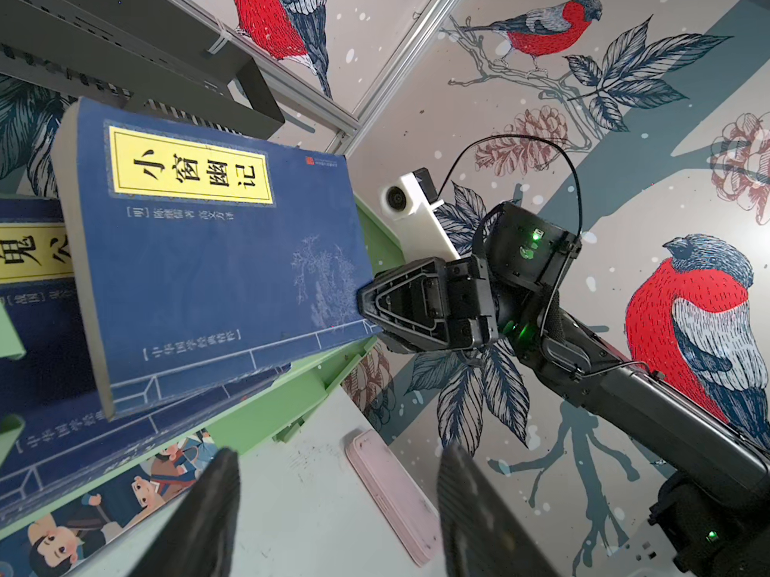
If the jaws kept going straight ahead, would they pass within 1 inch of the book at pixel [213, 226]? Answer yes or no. no
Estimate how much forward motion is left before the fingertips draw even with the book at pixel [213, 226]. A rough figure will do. 5 inches
